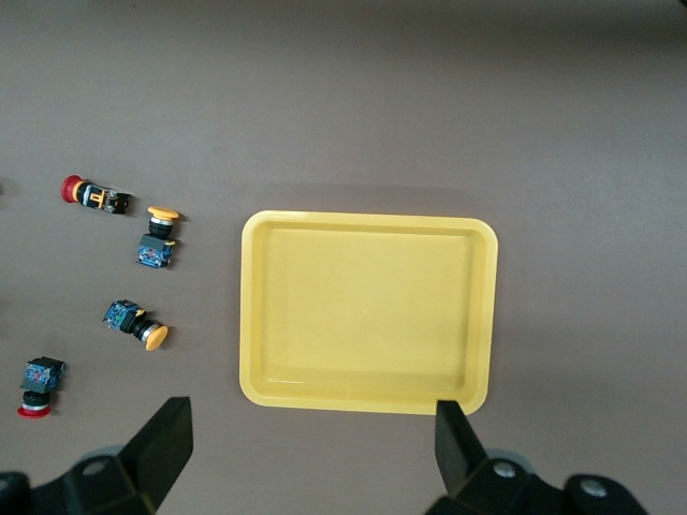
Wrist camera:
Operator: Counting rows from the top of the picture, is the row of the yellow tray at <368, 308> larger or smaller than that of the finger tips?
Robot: smaller
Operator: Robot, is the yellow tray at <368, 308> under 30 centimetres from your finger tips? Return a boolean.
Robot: false
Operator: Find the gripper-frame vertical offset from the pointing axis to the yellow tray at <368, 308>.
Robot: down 5.6 centimetres
